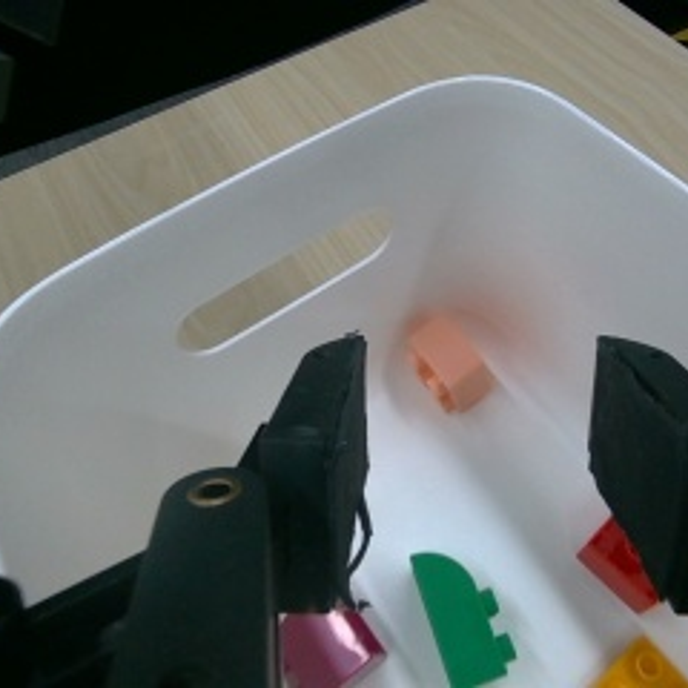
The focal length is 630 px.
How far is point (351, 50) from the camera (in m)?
0.44
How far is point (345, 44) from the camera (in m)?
0.44
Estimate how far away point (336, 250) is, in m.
0.35
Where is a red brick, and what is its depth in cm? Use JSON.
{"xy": [614, 557], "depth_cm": 23.1}
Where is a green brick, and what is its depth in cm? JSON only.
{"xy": [460, 606], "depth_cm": 22.6}
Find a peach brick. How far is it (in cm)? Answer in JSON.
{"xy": [454, 359], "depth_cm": 26.8}
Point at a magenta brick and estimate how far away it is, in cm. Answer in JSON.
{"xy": [325, 646], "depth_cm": 22.1}
